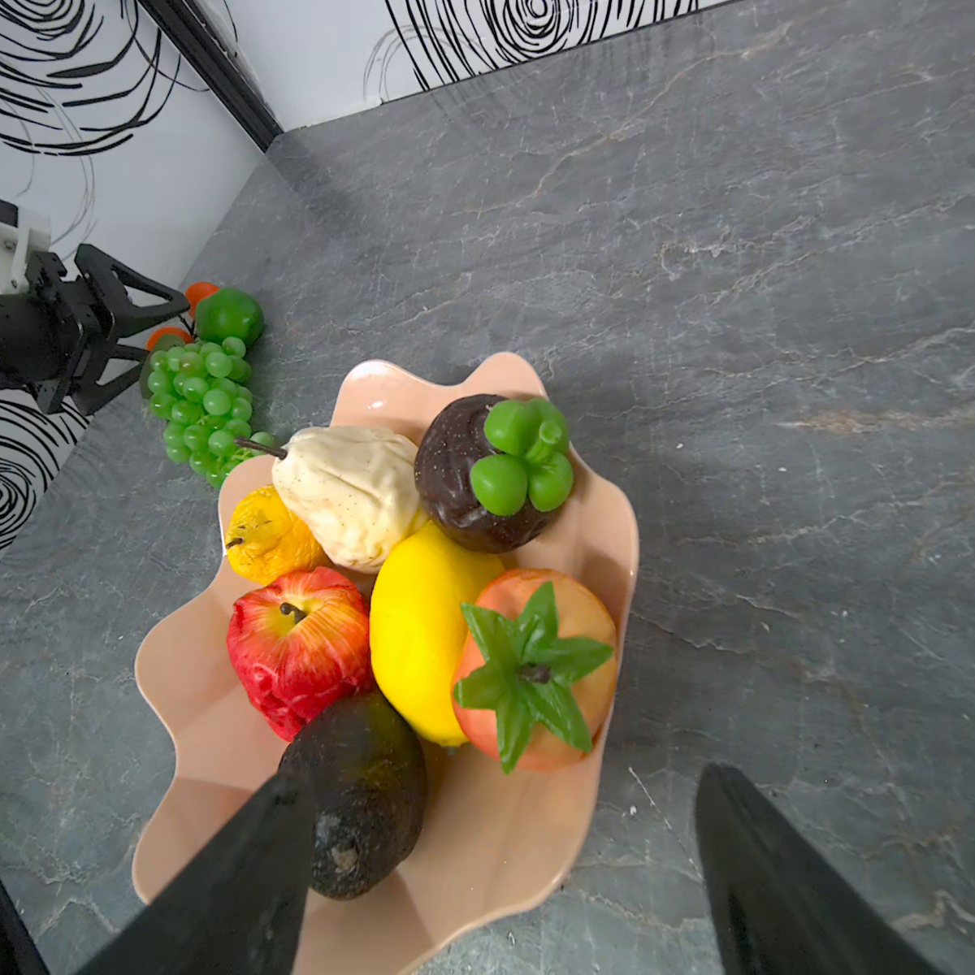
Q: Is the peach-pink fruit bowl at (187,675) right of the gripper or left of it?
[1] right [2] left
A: [2]
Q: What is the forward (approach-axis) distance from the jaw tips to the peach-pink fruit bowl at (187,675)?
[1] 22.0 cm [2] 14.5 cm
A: [2]
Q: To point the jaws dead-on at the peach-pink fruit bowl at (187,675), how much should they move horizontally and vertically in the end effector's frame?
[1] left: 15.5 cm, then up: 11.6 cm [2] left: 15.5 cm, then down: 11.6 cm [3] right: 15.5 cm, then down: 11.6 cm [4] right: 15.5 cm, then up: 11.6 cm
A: [2]
